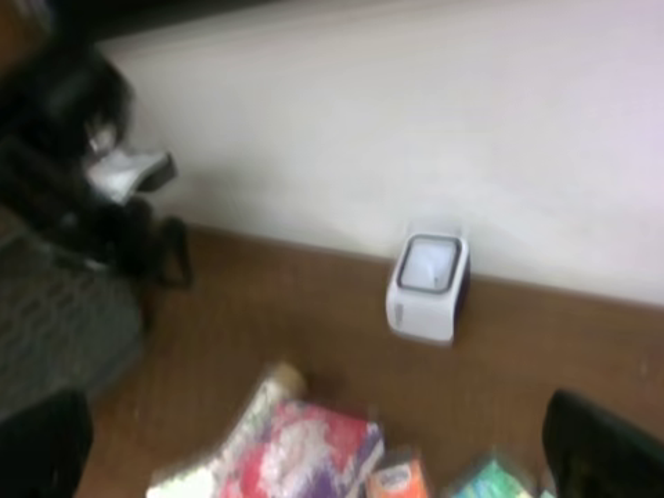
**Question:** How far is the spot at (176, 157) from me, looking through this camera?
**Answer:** Somewhere near 879 mm.

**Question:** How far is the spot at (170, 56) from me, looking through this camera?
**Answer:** Somewhere near 715 mm.

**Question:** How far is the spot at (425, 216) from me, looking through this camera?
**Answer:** Somewhere near 655 mm.

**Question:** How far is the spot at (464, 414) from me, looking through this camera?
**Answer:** Somewhere near 500 mm.

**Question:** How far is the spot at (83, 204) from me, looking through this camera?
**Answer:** Somewhere near 341 mm.

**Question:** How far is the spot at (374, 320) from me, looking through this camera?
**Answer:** Somewhere near 642 mm.

